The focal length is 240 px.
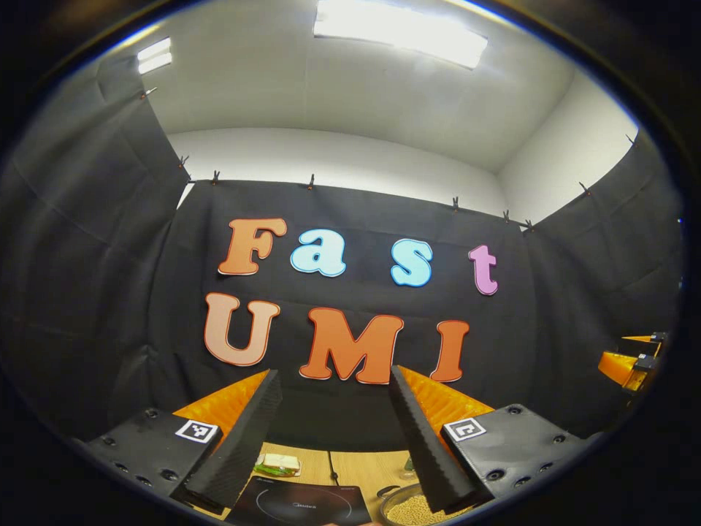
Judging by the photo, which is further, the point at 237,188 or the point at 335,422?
the point at 237,188

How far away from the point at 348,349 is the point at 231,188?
3.313 feet

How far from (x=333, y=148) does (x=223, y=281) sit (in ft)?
6.03

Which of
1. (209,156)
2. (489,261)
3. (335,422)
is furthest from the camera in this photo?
(209,156)

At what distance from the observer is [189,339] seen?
708 mm

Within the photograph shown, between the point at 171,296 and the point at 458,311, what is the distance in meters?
1.15

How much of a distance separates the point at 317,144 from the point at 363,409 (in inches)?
93.18

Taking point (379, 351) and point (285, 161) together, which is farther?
point (285, 161)

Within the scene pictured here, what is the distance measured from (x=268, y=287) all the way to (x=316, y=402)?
511 mm

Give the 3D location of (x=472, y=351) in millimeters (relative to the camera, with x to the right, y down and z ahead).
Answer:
(475, 379, 750)

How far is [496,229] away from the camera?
994 millimetres

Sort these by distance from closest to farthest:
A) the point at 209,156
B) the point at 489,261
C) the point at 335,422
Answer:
the point at 335,422 < the point at 489,261 < the point at 209,156

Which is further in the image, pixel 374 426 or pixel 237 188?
pixel 237 188

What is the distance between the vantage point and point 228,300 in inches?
30.58

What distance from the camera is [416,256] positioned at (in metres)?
0.91

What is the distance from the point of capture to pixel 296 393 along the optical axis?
0.67 m

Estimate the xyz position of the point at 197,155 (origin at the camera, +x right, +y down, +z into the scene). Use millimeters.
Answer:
(-1532, -1270, 1780)

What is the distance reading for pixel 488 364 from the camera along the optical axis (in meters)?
0.71

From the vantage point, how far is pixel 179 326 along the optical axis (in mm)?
714

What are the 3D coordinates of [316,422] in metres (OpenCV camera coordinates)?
(-0.101, 0.637, 0.634)

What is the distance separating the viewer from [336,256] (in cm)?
88.5

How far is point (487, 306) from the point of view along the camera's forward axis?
0.83m

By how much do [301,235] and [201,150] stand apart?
2007mm
